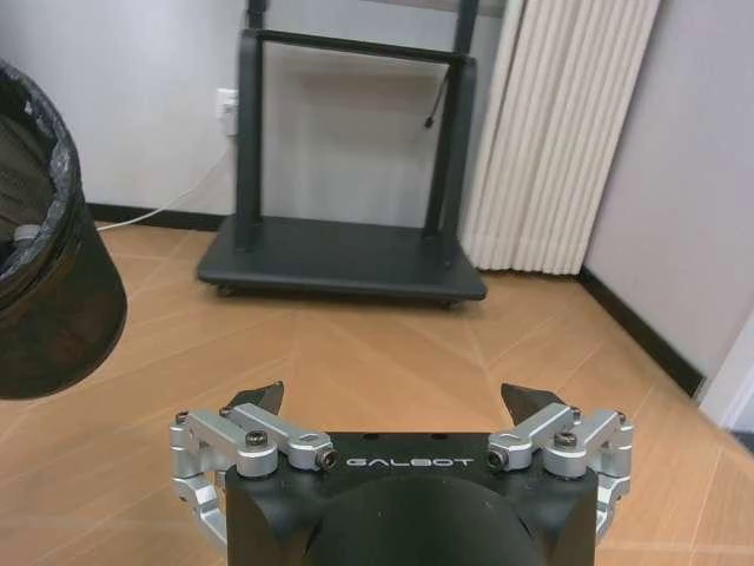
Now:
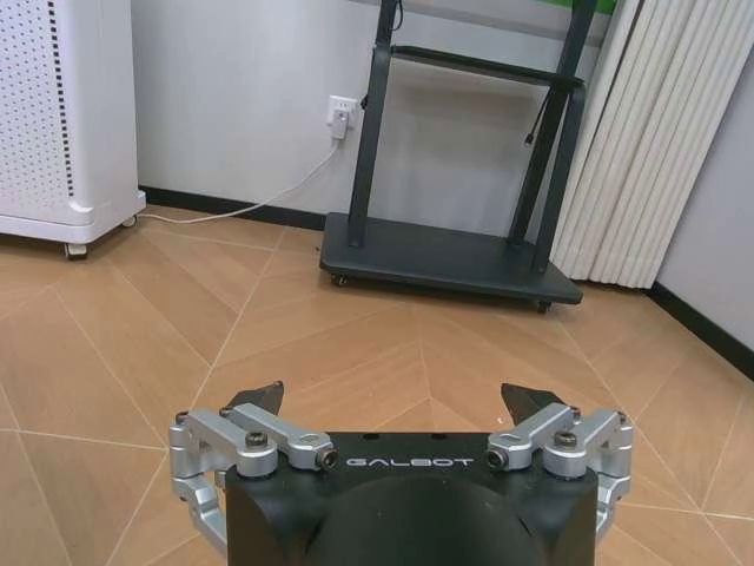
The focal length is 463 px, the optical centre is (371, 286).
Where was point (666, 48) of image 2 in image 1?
[564, 15]
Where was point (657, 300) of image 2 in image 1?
[586, 285]
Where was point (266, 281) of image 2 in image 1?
[141, 296]
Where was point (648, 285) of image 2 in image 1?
[575, 271]
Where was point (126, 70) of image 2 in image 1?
out of view
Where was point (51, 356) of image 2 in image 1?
out of view
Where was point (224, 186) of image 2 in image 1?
[119, 193]
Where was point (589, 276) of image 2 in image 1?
[511, 265]
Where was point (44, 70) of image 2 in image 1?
out of view
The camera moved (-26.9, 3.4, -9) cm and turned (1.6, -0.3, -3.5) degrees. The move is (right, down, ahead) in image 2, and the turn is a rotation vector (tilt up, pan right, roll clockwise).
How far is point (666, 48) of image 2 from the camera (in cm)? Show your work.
In image 1: (564, 15)
Lens distortion: small
Without the rotation = (564, 15) rotated by (-1.6, 0.3, 3.5) degrees = (579, 44)
Parallax in x = 579 - 666 = -87 px
Pixels from centre = 579 - 371 = 208 px
Depth = (focal length × move right - pixels from centre × move ahead) / parallax = (463 × (-26.9) - 208 × (-9)) / (-87) = (-12454.7 - (-1872)) / (-87) = -10582.7 / (-87) = 121.6 cm
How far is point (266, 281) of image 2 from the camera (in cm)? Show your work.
In image 1: (141, 296)
Lens distortion: small
Without the rotation = (141, 296) rotated by (-1.6, 0.3, 3.5) degrees = (143, 295)
Parallax in x = 143 - 266 = -123 px
Pixels from centre = 143 - 371 = -228 px
Depth = (focal length × move right - pixels from centre × move ahead) / parallax = (463 × (-26.9) - (-228) × (-9)) / (-123) = (-12454.7 - 2052) / (-123) = -14506.7 / (-123) = 117.9 cm
